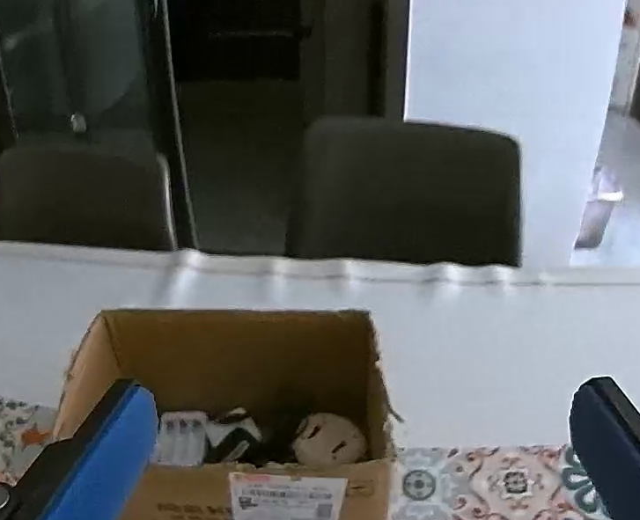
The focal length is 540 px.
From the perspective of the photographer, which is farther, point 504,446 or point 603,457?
point 504,446

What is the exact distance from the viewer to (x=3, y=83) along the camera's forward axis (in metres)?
1.621

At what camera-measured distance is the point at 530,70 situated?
1350 millimetres

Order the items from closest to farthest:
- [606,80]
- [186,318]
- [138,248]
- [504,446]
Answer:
[186,318] → [504,446] → [138,248] → [606,80]

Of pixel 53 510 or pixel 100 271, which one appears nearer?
pixel 53 510

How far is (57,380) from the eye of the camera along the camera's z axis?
0.571m

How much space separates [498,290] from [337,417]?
31.8 centimetres

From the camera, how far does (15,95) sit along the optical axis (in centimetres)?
167.8

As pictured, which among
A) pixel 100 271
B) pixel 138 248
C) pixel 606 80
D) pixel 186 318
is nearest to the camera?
pixel 186 318

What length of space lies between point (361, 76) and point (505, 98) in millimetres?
467

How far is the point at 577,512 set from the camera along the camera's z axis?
0.421 m

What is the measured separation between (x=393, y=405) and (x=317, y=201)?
435mm

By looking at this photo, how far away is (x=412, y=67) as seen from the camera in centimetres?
137.9

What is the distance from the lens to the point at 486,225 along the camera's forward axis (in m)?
0.855

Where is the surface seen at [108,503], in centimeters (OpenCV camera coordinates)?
(-4.2, 4.8, 9.3)

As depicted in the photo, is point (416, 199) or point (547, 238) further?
point (547, 238)

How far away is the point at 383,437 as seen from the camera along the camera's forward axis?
0.348 meters

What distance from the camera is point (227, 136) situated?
2817 mm

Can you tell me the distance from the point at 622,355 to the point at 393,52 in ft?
3.438

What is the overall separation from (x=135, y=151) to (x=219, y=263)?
233 mm

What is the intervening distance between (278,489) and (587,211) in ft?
6.141

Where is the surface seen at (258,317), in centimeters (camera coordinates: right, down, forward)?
(-5.0, 4.6, 43.6)

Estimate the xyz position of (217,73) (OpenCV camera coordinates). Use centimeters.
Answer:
(-68.7, -121.8, 338.9)
